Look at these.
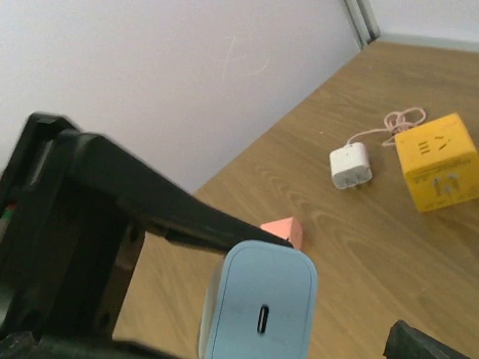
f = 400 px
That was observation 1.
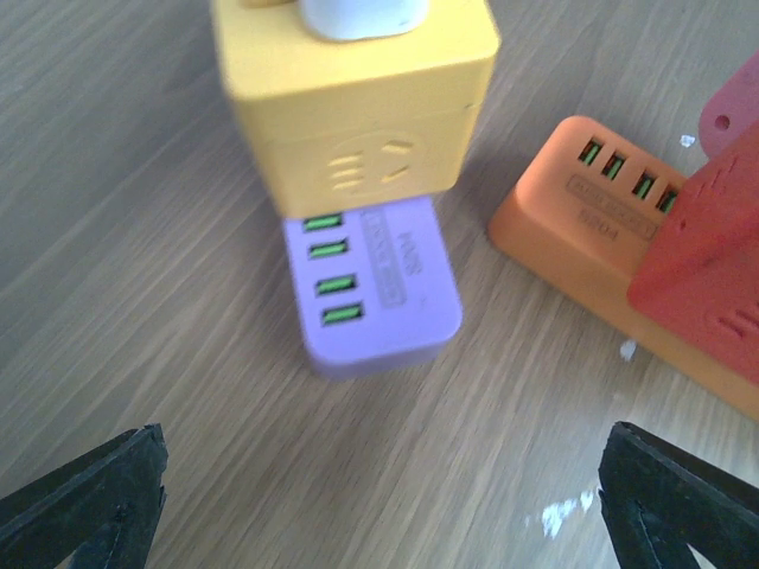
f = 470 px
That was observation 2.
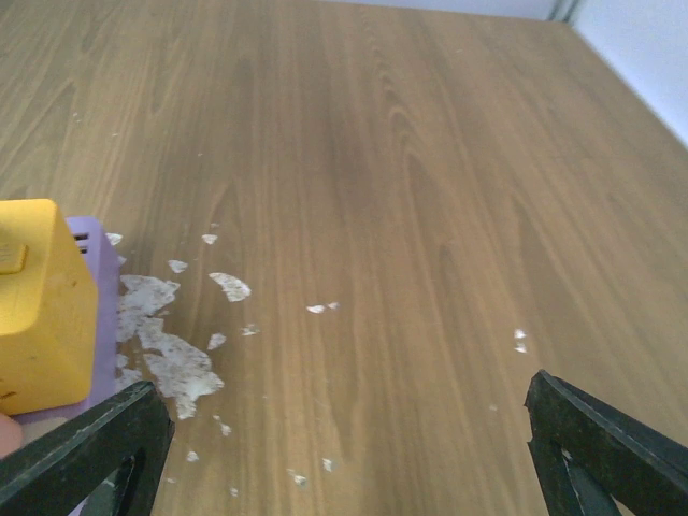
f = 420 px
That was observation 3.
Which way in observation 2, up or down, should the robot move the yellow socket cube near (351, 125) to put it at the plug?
down

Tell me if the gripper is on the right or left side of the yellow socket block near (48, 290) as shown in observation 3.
right

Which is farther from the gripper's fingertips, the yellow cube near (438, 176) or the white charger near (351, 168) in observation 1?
the white charger

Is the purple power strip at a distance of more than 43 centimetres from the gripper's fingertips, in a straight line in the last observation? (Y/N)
N

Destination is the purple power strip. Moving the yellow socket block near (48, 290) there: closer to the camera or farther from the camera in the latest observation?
farther

